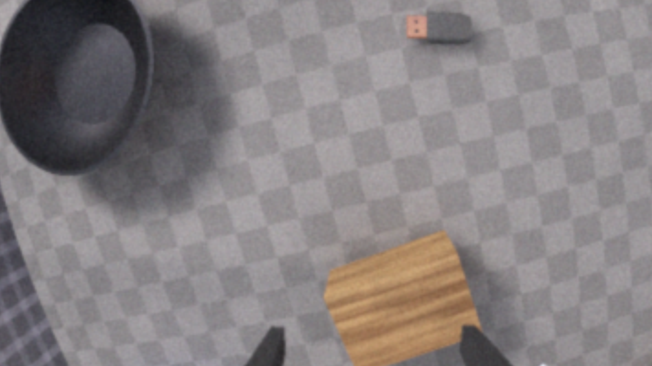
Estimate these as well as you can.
Closer to the TCP: the block at (400, 302) or the plug at (440, 28)?
the block
how far left-right is the bowl at (74, 72) relative to the hand
(in mm)
left 193 millimeters
Which horizontal and vertical shift centers the end effector on the spot at (418, 75), in mm?
right 31 millimeters and up 107 millimeters
Give the distance from the end effector fingertips to the spot at (246, 282). (in mm)
around 140 millimeters
camera to the bowl at (74, 72) distance pls
(in mm)
around 267 millimeters
What's the camera's distance to the spot at (418, 75), in mm?
around 265 millimeters
need the TCP aimed at the bowl at (74, 72), camera frame up or down?
up
